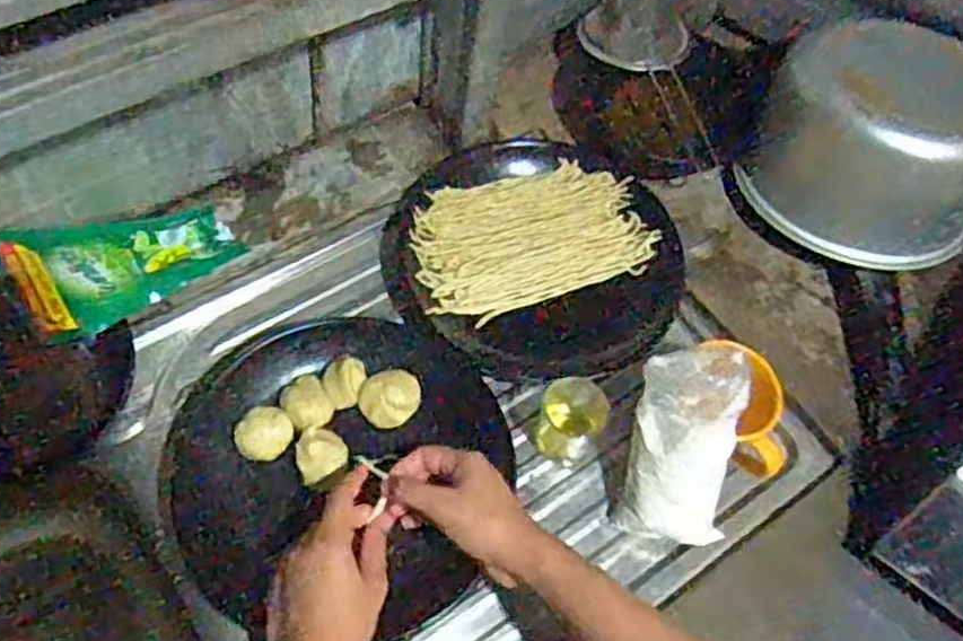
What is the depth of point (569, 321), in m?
0.73
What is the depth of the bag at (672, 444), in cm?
61.5
